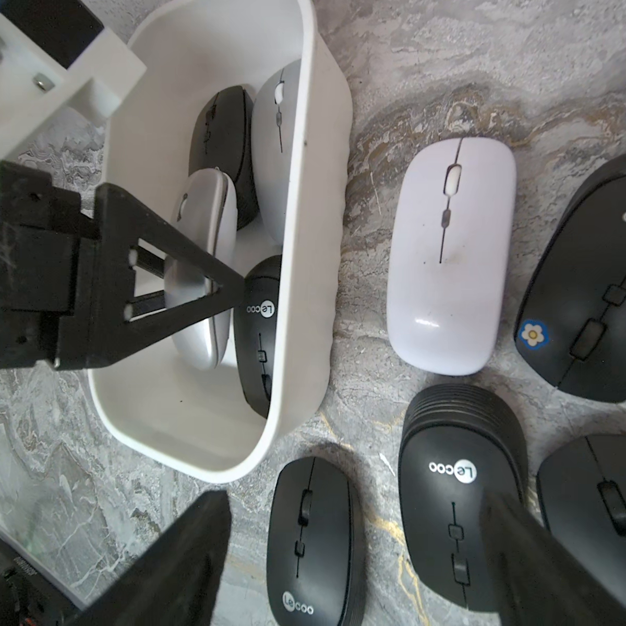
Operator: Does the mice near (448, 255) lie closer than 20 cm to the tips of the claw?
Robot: yes
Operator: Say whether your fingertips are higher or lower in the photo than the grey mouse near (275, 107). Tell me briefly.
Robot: In the photo, the fingertips appear lower than the grey mouse near (275, 107).
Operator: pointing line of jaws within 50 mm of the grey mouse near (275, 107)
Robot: no
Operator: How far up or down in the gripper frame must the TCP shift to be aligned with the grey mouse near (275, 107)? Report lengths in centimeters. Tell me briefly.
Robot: Move 9 cm up.
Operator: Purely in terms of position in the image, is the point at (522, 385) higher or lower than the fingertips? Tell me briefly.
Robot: The point at (522, 385) is higher in the image.
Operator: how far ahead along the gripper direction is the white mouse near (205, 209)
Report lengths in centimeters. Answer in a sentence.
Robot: To be level with the white mouse near (205, 209), the gripper must still advance 13 cm.
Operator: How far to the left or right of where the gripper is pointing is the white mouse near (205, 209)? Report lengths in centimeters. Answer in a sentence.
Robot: The left/right displacement of the white mouse near (205, 209) relative to the tool tip is 8 cm left.
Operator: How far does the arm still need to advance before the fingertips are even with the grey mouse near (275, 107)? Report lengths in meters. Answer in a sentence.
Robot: Along the tool axis, the grey mouse near (275, 107) sits beyond the tool tip by 0.18 m.
